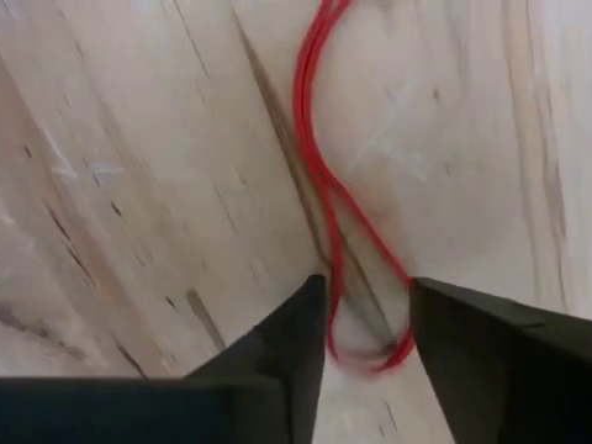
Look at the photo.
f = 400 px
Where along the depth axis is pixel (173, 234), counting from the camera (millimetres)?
102 millimetres

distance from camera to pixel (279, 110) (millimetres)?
95 millimetres

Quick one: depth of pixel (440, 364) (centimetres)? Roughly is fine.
8 centimetres

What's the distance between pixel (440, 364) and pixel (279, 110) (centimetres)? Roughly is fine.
7 centimetres

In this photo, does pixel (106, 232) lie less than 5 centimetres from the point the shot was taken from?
No

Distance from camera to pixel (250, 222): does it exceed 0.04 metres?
Yes

